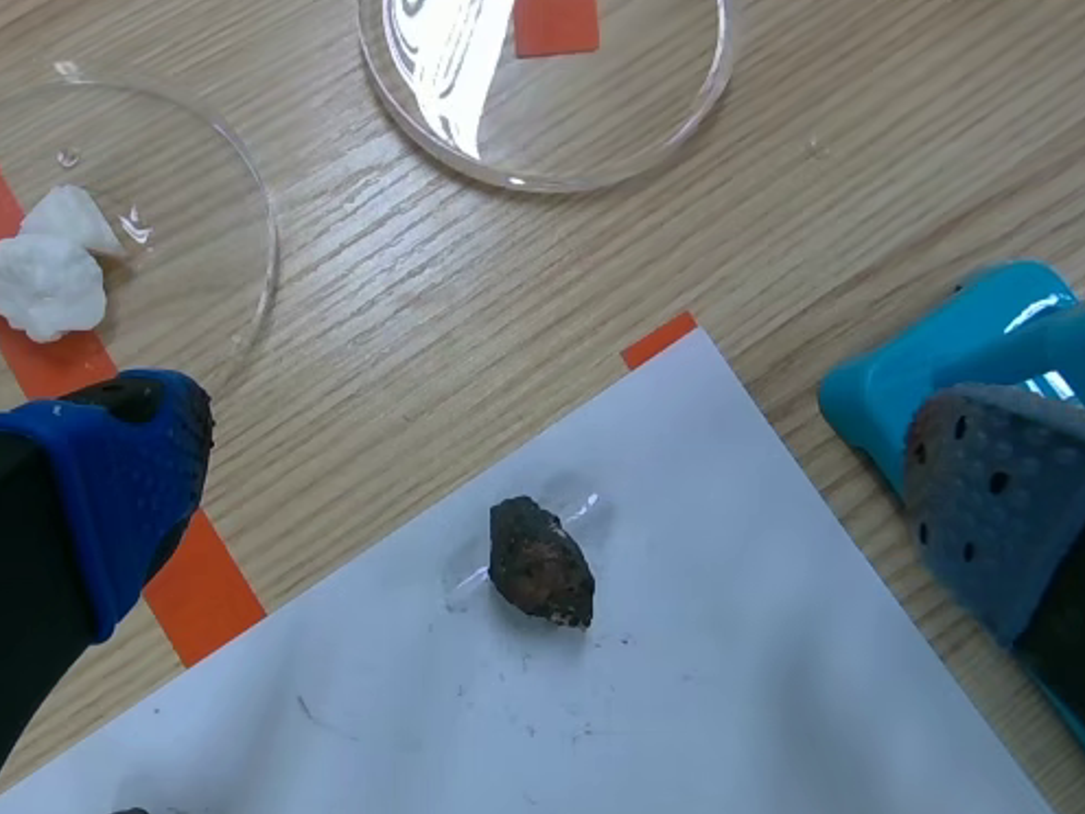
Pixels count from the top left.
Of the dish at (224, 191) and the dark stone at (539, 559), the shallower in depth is the dark stone.
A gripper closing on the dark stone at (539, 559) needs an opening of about 1.9 cm.
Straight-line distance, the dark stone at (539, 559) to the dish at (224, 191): 11.3 cm.
